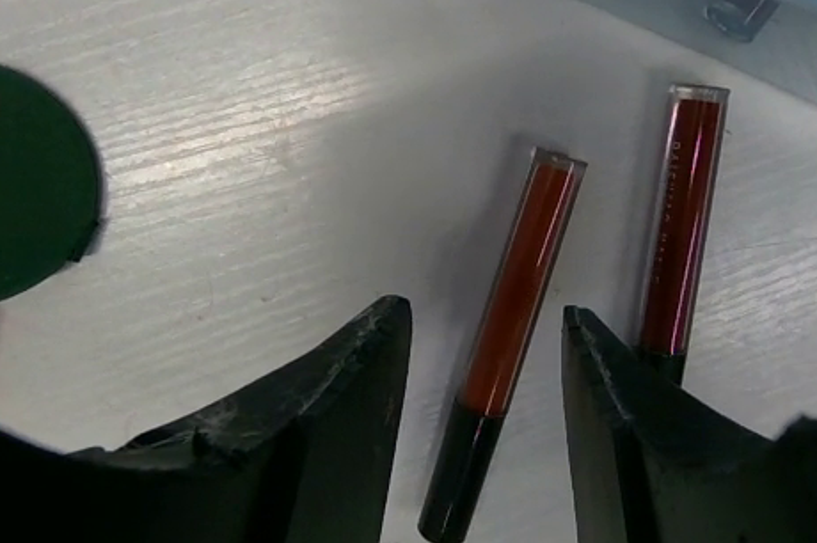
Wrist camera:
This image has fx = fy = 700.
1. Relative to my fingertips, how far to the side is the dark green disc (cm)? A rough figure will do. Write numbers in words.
left: ten centimetres
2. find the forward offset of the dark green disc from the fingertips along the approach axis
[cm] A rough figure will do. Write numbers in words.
two centimetres
